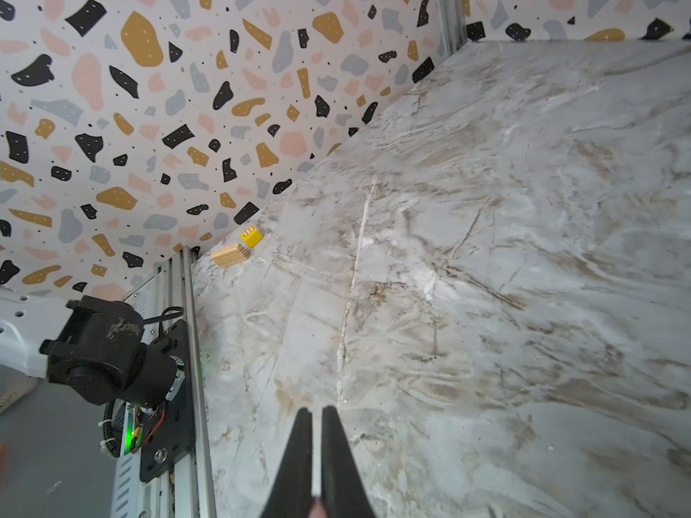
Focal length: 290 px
the spot at (286, 130) z distance from camera (millimeters) ... 593
how much farther the spot at (39, 65) is than the spot at (377, 380) (millimeters) ... 103
the spot at (651, 66) depth value (millimeters) ... 380
